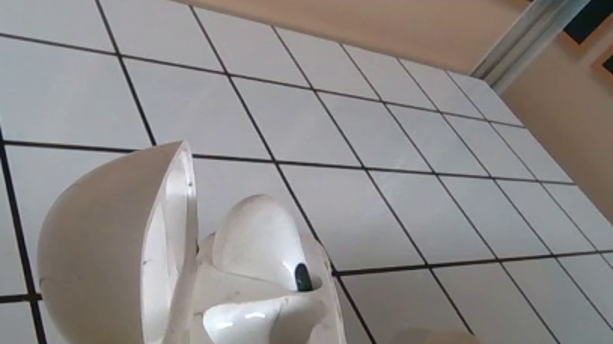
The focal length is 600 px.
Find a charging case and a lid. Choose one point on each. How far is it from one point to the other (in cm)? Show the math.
Charging case: pixel (264, 340), depth ≈ 7.4 cm
Lid: pixel (113, 264), depth ≈ 6.3 cm
Difference in the image plane ≈ 2.0 cm
Depth difference = 7.4 − 6.3 = 1.1 cm
Distance = √(difference in the image plane² + depth difference²) = √(2.0² + 1.1²) = 2.3 cm
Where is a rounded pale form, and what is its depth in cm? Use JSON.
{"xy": [264, 234], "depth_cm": 8.4}
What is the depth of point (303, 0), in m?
0.665
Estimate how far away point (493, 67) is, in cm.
88.8
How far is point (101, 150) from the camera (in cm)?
36.5
